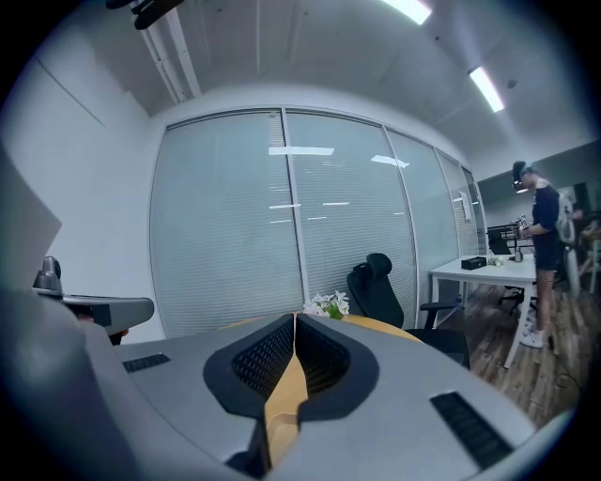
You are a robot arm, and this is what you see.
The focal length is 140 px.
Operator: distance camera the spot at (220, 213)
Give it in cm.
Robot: Estimated at 82 cm.
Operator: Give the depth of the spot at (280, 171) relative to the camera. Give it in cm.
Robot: It's about 91 cm away.
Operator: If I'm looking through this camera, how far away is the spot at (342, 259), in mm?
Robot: Depth: 954 mm.
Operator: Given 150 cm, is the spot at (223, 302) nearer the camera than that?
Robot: yes
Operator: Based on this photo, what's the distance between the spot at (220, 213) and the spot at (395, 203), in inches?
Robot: Best guess: 54 in.
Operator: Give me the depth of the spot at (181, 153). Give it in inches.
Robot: The camera is 31 in from the spot at (181, 153).
